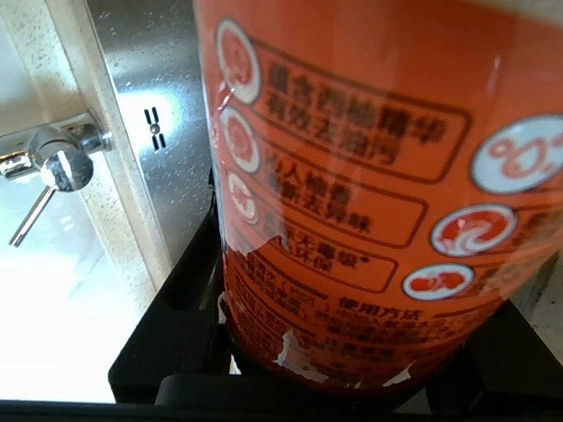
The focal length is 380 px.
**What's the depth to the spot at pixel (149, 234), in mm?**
Approx. 501 mm

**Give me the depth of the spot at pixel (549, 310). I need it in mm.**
Approx. 106 mm

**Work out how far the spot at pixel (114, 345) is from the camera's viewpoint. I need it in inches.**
Approx. 26.0 in

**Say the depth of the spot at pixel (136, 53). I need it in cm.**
Approx. 39.3 cm

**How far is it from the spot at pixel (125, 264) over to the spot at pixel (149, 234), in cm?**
Approx. 14.0 cm

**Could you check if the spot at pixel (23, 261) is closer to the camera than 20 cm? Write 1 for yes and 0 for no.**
0

